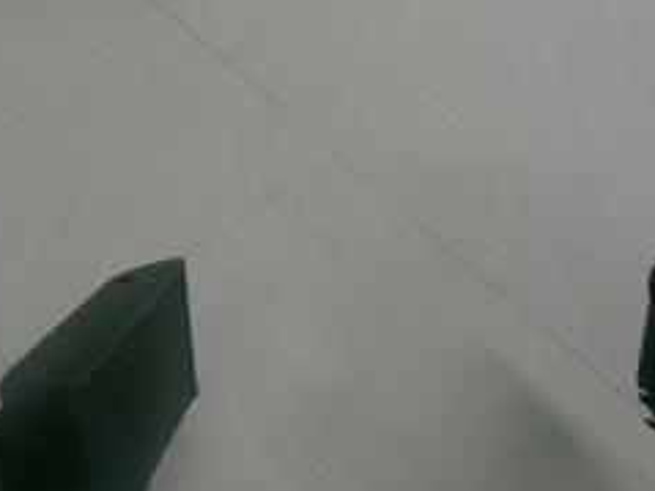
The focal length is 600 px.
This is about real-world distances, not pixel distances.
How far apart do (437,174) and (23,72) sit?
12.7cm

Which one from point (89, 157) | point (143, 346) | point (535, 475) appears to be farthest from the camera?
point (89, 157)

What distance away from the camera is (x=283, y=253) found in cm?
14.4

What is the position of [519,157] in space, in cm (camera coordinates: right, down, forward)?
(5.3, -2.4, 16.1)

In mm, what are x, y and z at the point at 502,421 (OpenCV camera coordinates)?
(36, 36, 119)

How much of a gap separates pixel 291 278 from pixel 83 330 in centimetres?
7.0

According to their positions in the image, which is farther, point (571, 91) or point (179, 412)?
point (571, 91)

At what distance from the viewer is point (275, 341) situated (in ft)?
0.427

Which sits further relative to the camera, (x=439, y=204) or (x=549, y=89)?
(x=549, y=89)

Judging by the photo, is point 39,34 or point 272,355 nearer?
point 272,355

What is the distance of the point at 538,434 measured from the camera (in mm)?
117

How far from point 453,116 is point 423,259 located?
0.051 m

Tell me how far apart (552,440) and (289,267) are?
6.9 centimetres

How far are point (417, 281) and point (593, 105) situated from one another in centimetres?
8.4

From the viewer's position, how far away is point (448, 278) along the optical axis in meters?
0.139

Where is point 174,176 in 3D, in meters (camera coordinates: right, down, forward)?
(-0.040, -0.018, 0.158)

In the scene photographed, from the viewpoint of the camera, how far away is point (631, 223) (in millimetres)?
147

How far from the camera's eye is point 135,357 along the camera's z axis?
7.6cm

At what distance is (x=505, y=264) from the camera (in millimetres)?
141

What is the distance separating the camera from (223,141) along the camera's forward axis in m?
0.166

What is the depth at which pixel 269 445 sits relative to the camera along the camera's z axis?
0.117 m

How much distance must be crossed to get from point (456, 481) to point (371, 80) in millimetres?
117

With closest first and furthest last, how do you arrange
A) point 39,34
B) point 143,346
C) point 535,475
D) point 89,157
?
point 143,346 → point 535,475 → point 89,157 → point 39,34
